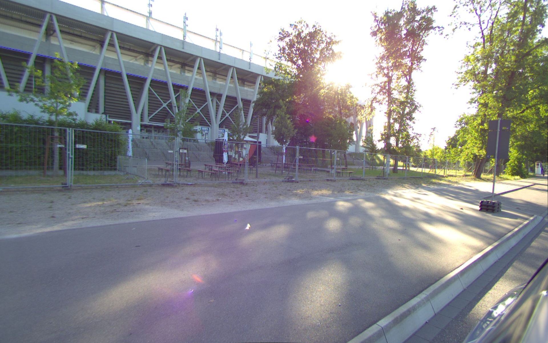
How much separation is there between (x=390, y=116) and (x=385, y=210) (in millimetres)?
25926

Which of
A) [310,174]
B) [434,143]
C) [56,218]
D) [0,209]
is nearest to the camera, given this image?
[56,218]

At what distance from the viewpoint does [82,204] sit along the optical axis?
6.98 meters

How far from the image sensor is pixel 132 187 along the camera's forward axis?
1045 cm

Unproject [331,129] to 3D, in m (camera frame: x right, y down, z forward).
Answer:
(7.32, -4.46, 33.92)

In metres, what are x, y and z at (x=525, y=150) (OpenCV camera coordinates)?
(39.76, -2.71, 44.21)

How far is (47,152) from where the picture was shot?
11787mm

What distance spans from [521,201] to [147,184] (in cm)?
1692

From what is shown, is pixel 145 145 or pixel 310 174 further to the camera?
pixel 145 145

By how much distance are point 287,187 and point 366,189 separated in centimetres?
412

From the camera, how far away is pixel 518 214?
8.52 m

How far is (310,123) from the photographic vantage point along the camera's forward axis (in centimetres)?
3519

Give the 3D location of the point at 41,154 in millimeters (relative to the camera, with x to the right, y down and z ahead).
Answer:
(-10736, -628, 13305)

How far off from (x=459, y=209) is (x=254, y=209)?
6.62 metres

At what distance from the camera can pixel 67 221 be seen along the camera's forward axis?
5.37 meters

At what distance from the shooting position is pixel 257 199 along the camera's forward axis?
9130 millimetres

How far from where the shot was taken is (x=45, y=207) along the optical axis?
6.40m

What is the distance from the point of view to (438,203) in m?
10.2

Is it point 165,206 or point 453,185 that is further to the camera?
point 453,185

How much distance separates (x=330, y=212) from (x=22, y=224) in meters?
6.47

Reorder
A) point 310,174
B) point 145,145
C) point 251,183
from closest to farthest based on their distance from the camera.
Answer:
point 251,183, point 310,174, point 145,145

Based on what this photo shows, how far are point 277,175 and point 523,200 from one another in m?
13.9
